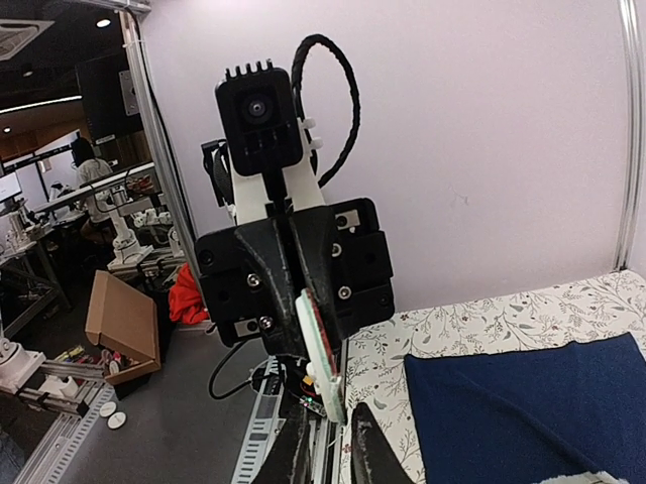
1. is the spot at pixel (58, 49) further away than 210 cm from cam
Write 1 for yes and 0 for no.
1
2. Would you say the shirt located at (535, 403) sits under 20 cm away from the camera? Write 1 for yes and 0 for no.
0
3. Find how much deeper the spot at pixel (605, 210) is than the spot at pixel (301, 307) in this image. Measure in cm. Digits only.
51.3
